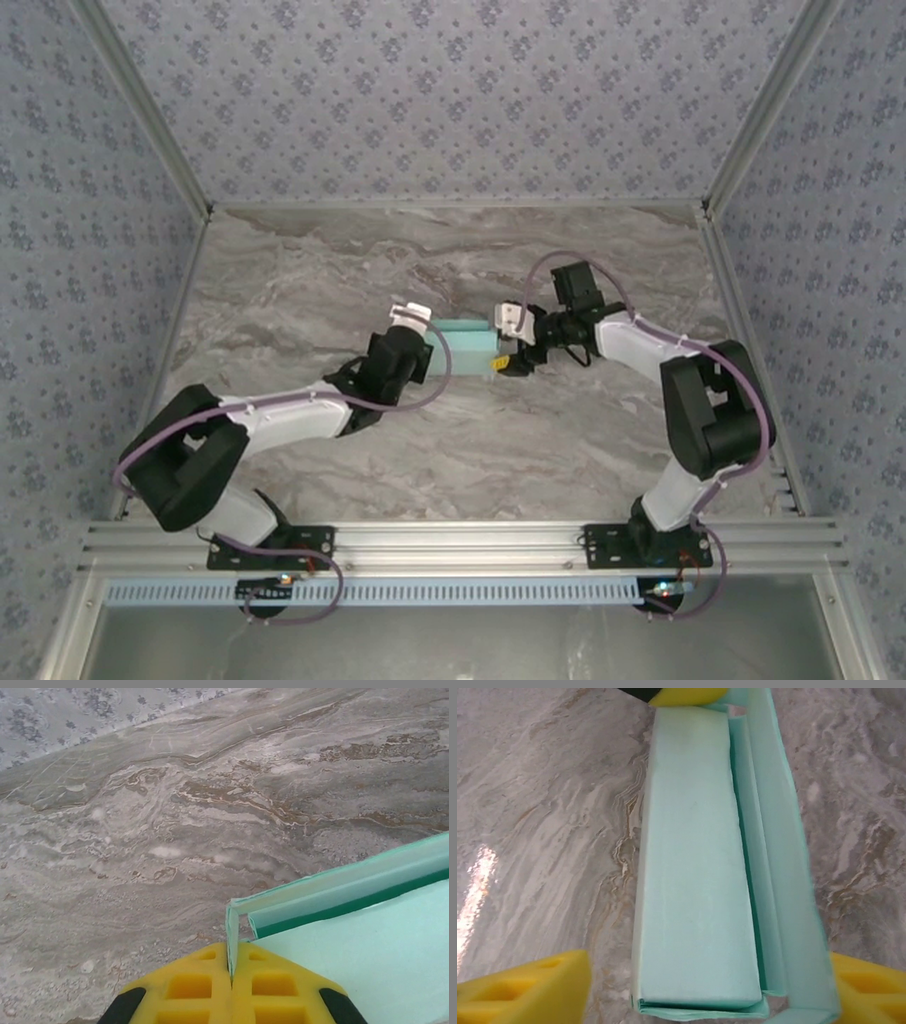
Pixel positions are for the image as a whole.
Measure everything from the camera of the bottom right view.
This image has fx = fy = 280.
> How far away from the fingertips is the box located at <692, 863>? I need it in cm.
4
